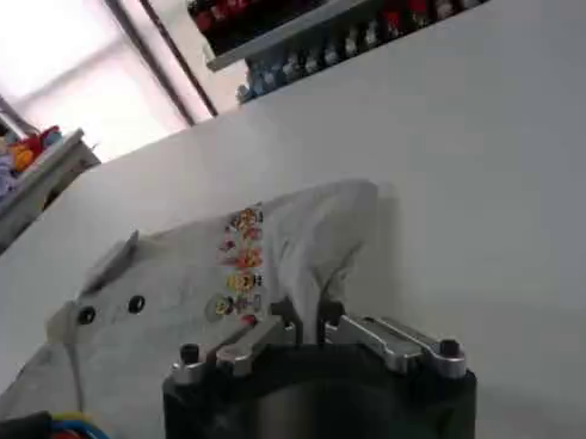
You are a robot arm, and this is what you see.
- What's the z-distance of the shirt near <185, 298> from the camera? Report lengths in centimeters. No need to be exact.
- About 29 cm.
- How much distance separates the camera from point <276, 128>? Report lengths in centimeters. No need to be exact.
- I'd estimate 47 cm.
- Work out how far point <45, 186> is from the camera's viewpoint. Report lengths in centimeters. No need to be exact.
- That's 116 cm.
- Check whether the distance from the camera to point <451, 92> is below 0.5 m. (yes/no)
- yes
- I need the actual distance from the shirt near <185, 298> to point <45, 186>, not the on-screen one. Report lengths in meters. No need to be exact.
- Around 1.10 m, point to point.
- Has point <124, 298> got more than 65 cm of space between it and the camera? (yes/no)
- no
